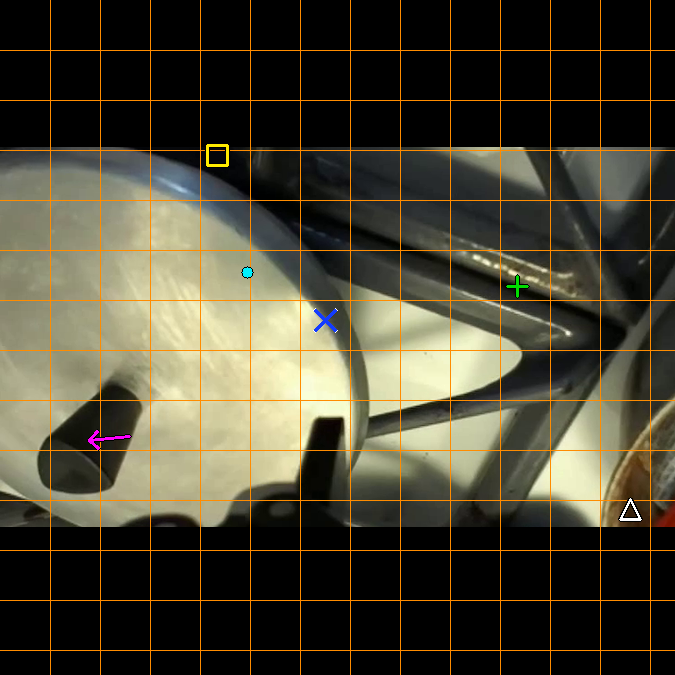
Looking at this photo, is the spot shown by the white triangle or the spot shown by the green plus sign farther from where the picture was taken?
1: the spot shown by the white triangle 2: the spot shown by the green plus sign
2: the spot shown by the green plus sign
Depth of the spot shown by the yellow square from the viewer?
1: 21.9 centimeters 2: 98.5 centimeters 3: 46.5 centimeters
1: 21.9 centimeters
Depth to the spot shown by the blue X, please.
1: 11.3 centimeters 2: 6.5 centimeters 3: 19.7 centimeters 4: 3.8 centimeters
3: 19.7 centimeters
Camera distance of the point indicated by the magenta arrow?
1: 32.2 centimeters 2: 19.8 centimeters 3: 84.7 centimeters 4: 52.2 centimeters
2: 19.8 centimeters
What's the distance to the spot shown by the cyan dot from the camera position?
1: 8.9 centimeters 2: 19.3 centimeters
2: 19.3 centimeters
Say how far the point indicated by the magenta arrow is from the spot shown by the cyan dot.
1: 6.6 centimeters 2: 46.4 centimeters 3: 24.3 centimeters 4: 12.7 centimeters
1: 6.6 centimeters
